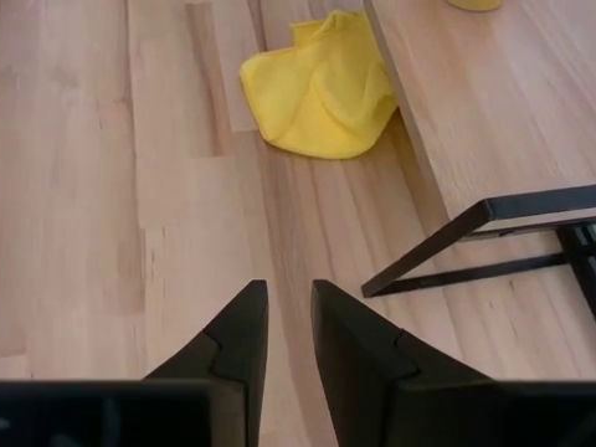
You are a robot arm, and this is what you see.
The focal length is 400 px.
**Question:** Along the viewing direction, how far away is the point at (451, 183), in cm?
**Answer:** Around 23.6 centimetres

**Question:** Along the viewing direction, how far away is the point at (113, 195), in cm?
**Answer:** Around 34.9 centimetres

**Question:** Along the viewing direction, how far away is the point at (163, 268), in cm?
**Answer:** Around 33.3 centimetres

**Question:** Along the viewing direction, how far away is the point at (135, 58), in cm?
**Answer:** Around 40.8 centimetres

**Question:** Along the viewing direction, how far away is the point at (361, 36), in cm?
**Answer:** Around 43.0 centimetres

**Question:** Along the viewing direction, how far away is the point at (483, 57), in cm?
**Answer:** Around 27.8 centimetres

